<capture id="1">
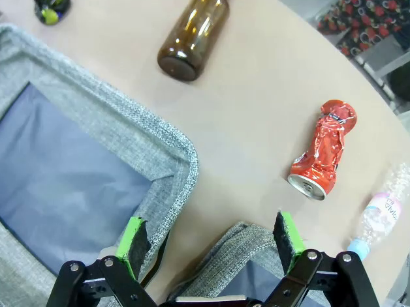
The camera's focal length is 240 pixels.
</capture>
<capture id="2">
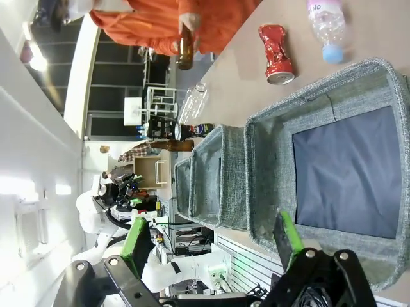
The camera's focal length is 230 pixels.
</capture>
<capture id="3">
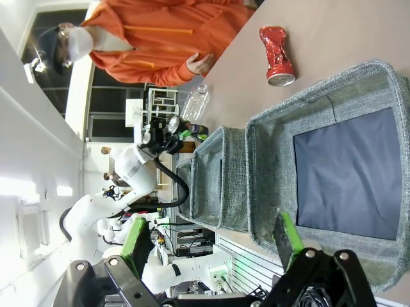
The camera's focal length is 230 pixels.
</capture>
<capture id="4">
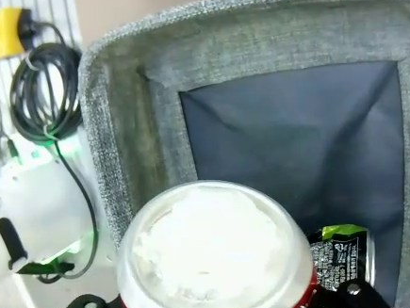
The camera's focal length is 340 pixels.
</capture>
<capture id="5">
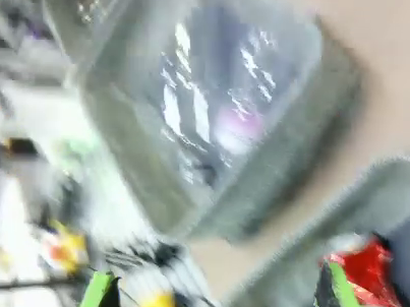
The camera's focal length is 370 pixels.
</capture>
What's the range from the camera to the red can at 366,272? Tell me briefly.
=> Approximately 10.7 inches.
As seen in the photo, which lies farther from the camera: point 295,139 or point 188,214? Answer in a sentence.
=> I'd go with point 188,214.
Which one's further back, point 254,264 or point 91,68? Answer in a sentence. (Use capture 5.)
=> The more distant is point 91,68.
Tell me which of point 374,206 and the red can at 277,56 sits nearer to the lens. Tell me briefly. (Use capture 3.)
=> Closer: point 374,206
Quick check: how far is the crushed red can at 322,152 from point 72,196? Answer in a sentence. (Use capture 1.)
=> I'd say 11.3 inches.
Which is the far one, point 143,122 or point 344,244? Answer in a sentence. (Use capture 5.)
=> Point 143,122 is farther.
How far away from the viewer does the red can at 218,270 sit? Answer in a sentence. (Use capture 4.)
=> Its depth is about 3.5 inches.
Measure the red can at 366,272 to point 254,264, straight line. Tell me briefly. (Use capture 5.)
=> 5.4 inches
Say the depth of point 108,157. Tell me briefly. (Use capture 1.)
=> About 9.6 inches.
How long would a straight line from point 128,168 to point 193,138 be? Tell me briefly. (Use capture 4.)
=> Around 2.5 inches, point to point.
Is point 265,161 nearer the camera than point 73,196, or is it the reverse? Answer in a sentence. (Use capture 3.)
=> Pretty sure it's point 265,161.
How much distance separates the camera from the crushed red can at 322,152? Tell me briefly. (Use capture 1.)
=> Somewhere near 9.9 inches.
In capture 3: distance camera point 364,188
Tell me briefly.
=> About 9.9 inches from the camera.
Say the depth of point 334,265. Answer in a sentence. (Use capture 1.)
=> The depth is 3.4 inches.
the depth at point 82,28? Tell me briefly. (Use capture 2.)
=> 183.6 inches or so.
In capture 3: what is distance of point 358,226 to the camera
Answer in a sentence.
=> I'd say 10.1 inches.
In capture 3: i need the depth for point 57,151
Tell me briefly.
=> Close to 137.2 inches.
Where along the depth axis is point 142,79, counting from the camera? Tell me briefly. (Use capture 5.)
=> Maybe 19.6 inches.
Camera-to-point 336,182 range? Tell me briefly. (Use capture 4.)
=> About 9.4 inches from the camera.
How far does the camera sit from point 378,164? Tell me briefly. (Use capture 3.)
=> Approximately 9.1 inches.
